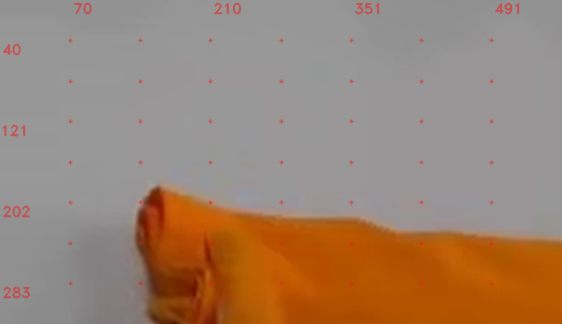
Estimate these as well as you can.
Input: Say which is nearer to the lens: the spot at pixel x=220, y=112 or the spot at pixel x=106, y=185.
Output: spot at pixel x=106, y=185
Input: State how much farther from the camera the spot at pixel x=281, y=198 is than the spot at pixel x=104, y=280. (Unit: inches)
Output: 2.4
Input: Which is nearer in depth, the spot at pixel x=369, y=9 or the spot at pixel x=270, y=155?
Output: spot at pixel x=270, y=155
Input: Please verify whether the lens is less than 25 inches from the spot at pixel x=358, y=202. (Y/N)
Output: Y
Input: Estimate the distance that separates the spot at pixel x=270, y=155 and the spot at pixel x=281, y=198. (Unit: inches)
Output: 1.2
